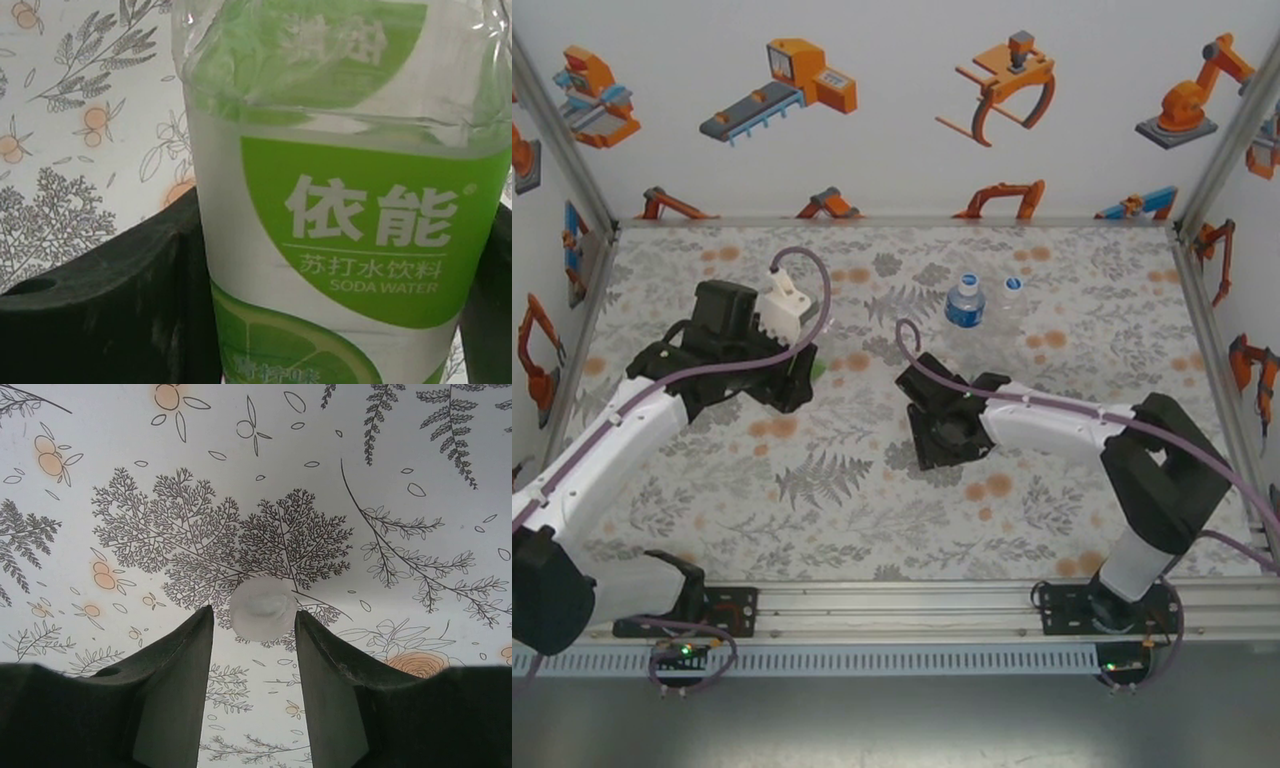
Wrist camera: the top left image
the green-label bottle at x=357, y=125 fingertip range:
68 mm
